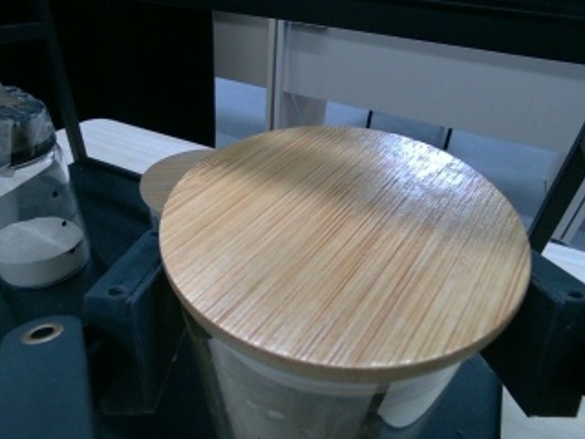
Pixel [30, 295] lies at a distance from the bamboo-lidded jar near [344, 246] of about 10.1 inches.
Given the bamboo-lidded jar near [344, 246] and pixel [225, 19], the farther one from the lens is pixel [225, 19].
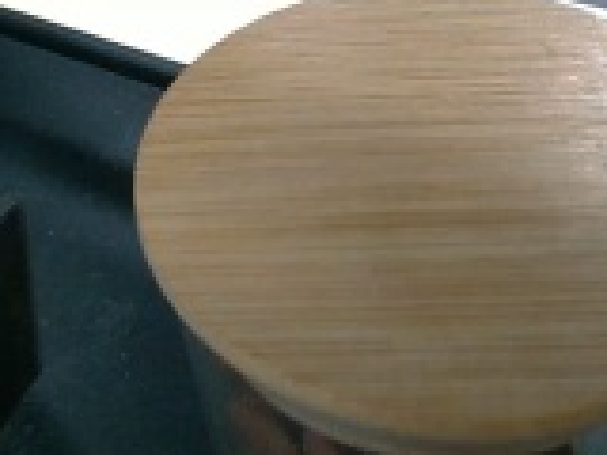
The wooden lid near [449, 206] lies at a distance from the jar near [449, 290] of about 0.4 inches.
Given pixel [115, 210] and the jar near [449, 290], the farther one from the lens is pixel [115, 210].
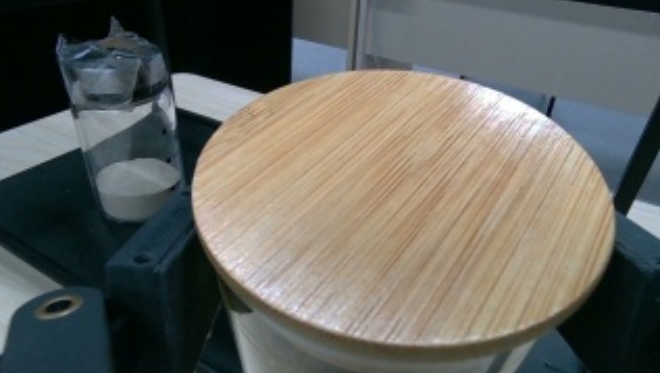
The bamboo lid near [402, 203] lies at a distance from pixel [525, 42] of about 61.1 inches.
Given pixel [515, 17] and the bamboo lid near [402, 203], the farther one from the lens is pixel [515, 17].
